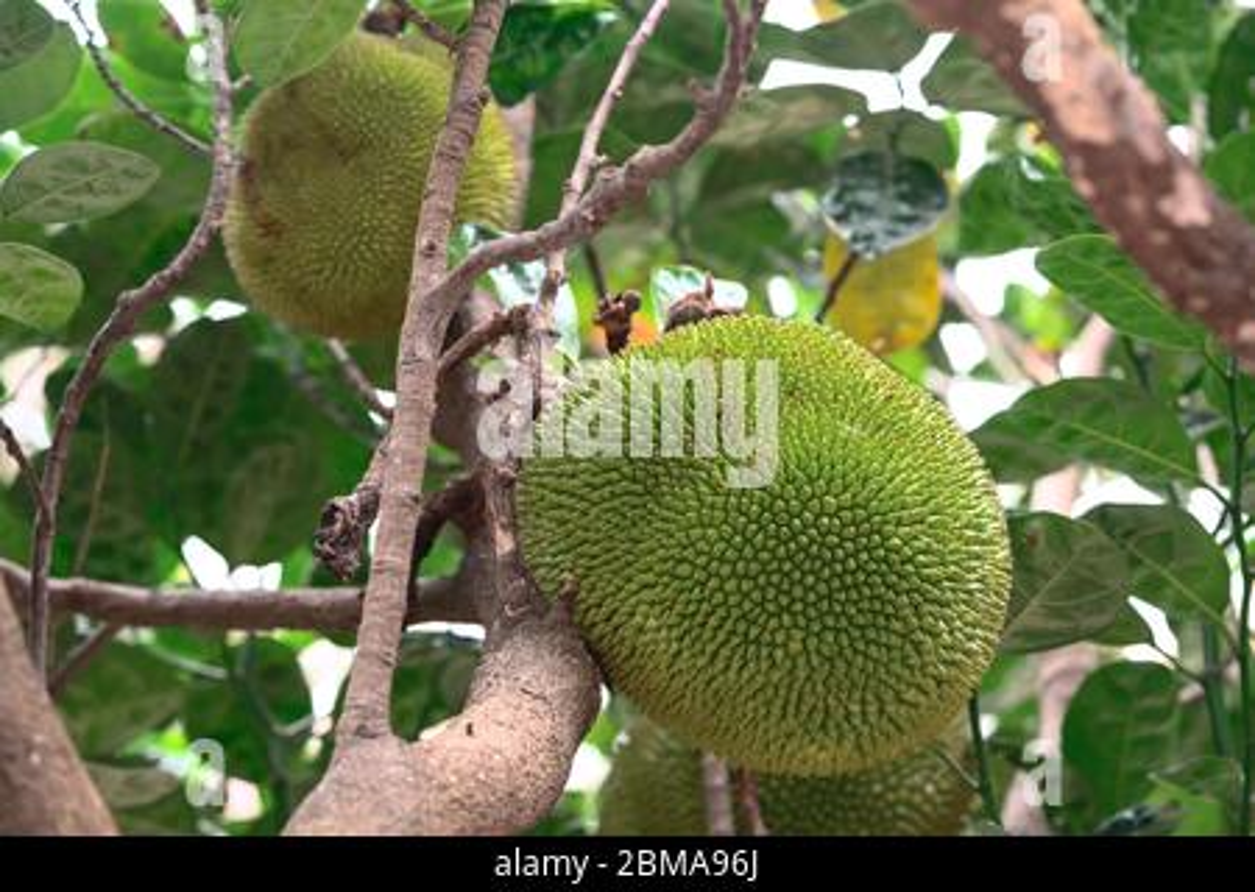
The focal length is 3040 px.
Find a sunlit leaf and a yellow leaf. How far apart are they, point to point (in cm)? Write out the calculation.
Sunlit leaf: pixel (1116, 291), depth ≈ 204.2 cm
Yellow leaf: pixel (888, 294), depth ≈ 270.7 cm
Gap in the image plane ≈ 10.2 cm
Depth gap = 270.7 − 204.2 = 66.5 cm
Distance = √(gap in the image plane² + depth gap²) = √(10.2² + 66.5²) = 67.3 cm
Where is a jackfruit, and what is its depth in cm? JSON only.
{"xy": [773, 561], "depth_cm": 180.2}
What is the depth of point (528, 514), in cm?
187.7
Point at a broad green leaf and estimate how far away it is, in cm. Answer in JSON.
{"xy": [1086, 433], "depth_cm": 215.1}
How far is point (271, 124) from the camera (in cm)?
221.3
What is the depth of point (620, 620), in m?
1.821
